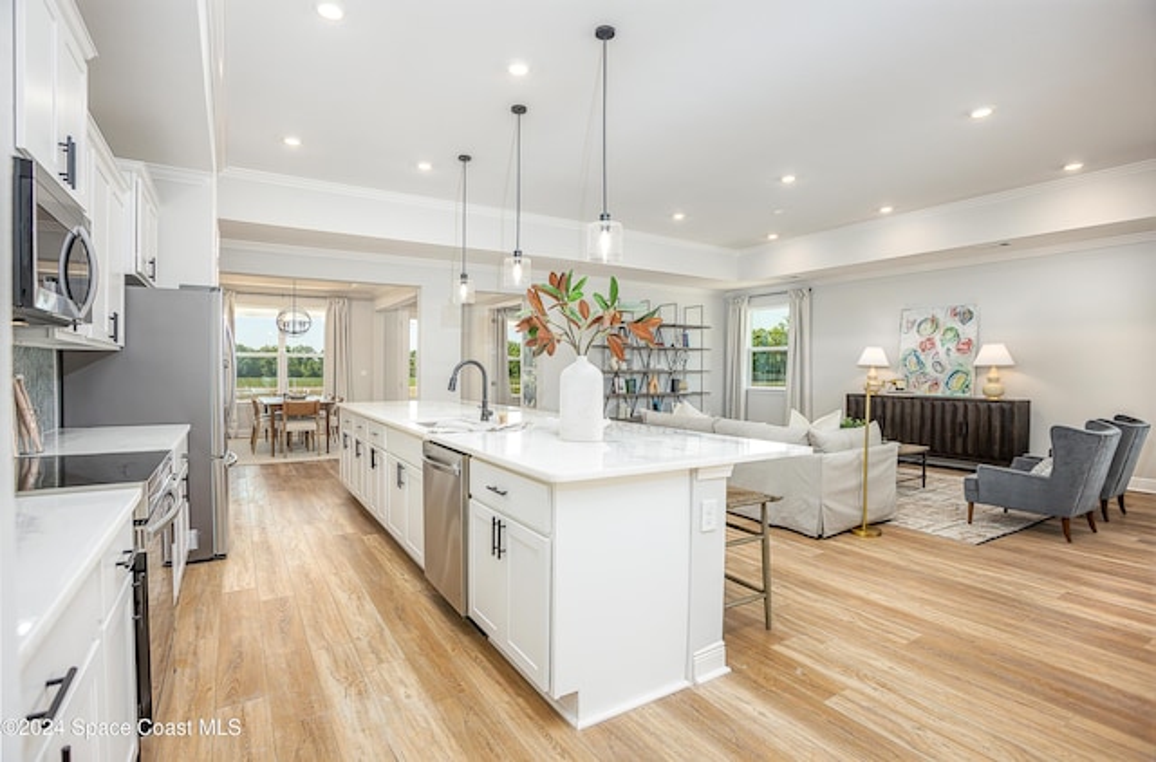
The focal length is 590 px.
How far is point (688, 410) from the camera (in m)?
5.391
